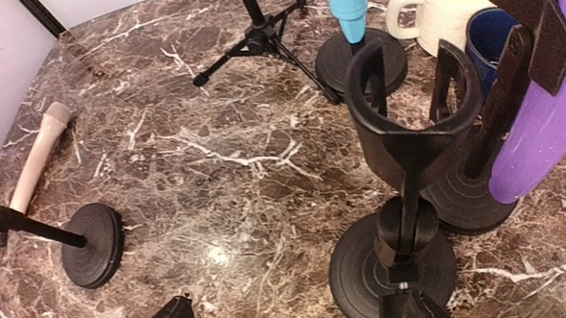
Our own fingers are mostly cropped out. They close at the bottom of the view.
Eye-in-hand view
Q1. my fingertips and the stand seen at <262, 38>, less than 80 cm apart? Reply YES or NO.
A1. YES

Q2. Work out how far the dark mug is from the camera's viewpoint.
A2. 28.2 cm

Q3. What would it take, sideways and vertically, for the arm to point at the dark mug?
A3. 19.1 cm to the right; 7.6 cm up

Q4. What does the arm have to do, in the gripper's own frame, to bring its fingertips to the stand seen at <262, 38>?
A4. 4.4 cm to the left; 4.3 cm up; 32.1 cm forward

